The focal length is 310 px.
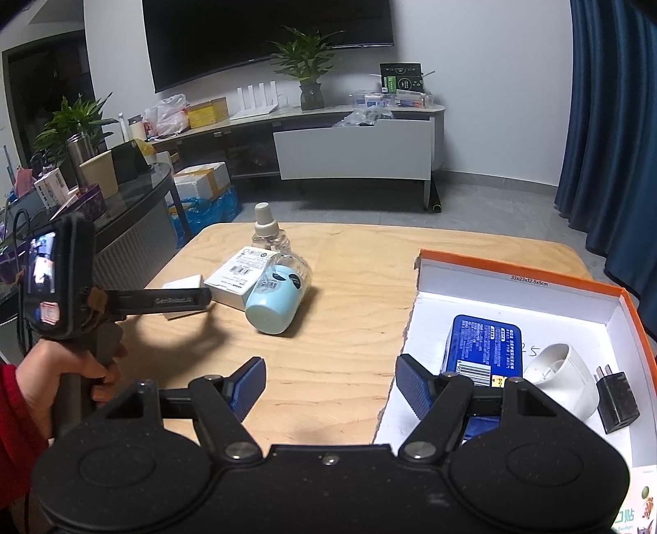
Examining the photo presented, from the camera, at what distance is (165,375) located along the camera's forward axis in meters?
0.25

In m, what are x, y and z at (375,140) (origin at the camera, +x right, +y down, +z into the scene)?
(0.160, -0.540, 1.012)

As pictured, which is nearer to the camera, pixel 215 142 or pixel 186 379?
pixel 186 379

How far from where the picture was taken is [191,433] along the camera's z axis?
0.20m

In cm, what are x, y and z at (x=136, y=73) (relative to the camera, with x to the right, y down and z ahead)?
(-126.5, -140.2, 130.6)

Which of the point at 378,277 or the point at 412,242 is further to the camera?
the point at 412,242

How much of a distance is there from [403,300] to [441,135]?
3.698ft

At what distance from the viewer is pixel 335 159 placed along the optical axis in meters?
1.09

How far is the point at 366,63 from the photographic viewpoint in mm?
1179

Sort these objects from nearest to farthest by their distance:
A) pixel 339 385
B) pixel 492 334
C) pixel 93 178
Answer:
pixel 492 334 < pixel 339 385 < pixel 93 178

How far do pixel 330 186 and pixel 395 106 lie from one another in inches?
22.84

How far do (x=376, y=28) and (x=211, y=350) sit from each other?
1470mm

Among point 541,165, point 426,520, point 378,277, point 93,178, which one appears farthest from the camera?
point 541,165

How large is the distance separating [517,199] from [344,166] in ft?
3.07

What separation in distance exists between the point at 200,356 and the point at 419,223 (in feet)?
3.60

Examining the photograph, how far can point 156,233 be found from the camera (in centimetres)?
64.6

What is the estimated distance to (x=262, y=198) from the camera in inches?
59.87

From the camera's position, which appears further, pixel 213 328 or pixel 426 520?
pixel 213 328

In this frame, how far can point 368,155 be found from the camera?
1.06 metres

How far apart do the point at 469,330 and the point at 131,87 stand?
7.535 feet

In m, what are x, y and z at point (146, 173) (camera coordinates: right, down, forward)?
(-0.502, -0.316, 0.681)

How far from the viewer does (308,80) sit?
1.10m

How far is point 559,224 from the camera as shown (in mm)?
1136
